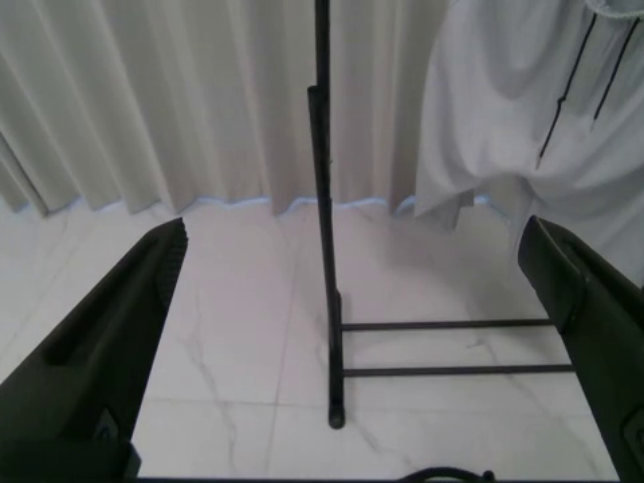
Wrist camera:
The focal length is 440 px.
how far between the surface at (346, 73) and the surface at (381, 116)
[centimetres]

Approximately 18 centimetres.

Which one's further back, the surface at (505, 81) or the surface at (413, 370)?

I think the surface at (413, 370).

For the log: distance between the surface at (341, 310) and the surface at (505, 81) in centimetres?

They're about 77 centimetres apart.

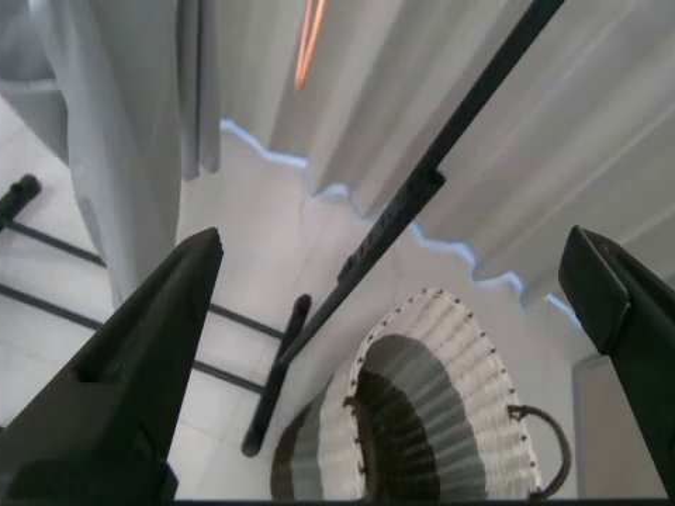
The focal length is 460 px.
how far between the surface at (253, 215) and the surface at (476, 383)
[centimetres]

Approximately 79 centimetres.

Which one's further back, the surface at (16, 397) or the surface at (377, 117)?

I think the surface at (377, 117).

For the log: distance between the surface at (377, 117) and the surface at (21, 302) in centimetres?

They're about 95 centimetres apart.

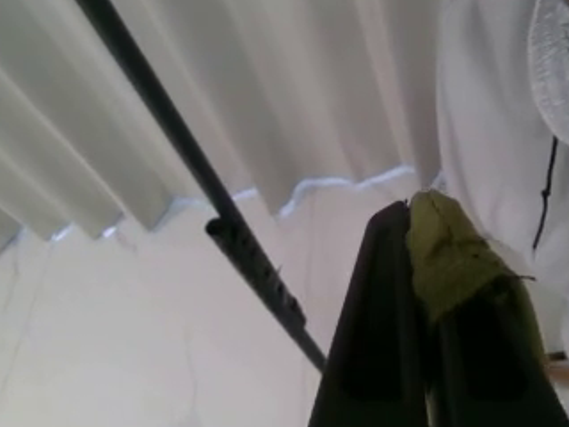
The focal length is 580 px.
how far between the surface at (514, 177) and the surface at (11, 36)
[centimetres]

Approximately 109 centimetres.

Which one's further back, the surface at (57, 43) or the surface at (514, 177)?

I think the surface at (57, 43).

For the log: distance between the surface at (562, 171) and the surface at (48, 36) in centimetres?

They're about 114 centimetres apart.

